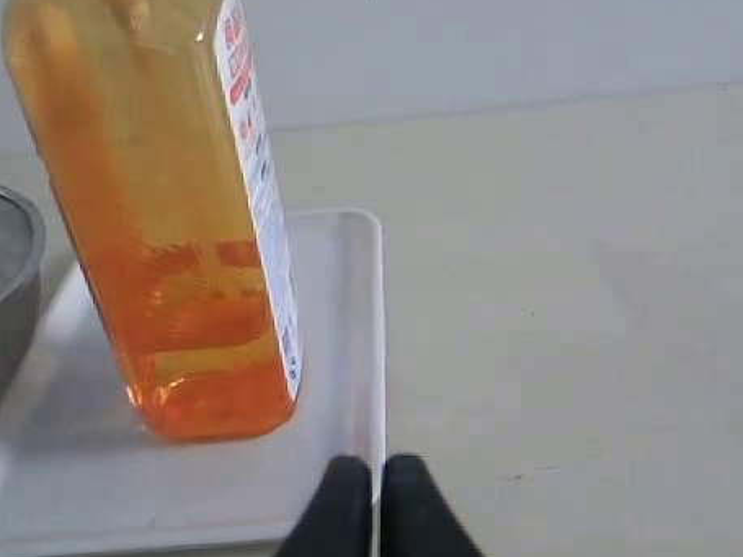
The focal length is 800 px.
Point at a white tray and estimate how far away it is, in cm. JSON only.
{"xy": [61, 476], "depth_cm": 36.8}
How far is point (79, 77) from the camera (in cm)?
27.9
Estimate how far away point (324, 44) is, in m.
0.615
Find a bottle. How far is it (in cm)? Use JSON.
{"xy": [126, 51], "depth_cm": 27.6}
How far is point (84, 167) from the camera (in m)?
0.297
